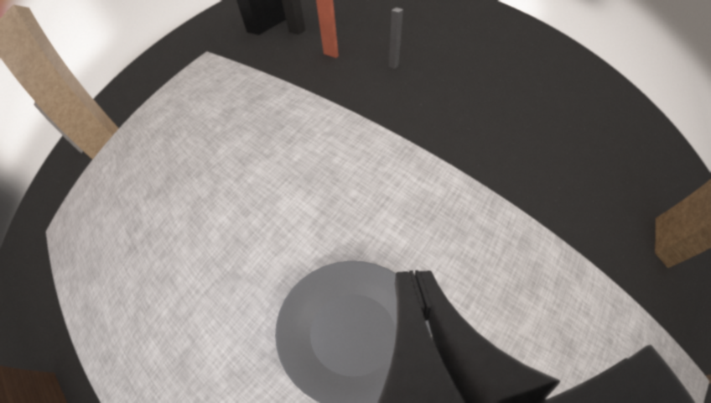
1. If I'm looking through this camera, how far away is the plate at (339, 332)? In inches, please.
11.7 in
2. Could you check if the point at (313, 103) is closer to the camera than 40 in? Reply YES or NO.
YES
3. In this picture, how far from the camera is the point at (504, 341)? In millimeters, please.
279 mm
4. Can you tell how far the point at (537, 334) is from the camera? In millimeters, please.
276 mm
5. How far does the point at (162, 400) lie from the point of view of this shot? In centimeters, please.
24.1 cm
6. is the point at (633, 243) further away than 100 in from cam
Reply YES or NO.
NO
